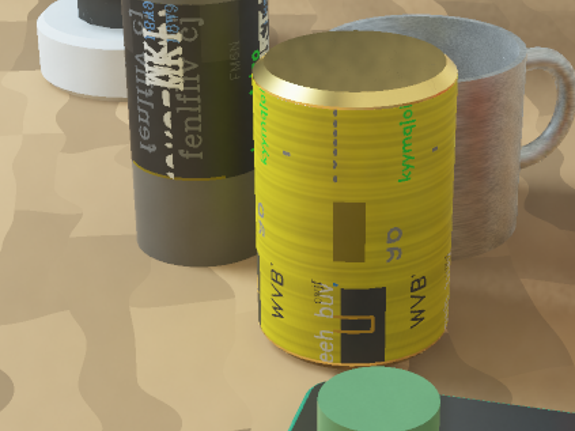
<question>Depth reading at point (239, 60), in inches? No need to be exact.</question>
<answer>23 inches</answer>
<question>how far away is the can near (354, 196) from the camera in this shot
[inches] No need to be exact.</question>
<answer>20 inches</answer>
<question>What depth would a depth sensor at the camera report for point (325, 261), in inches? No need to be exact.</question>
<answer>21 inches</answer>
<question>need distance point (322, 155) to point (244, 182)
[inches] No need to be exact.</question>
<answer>4 inches</answer>
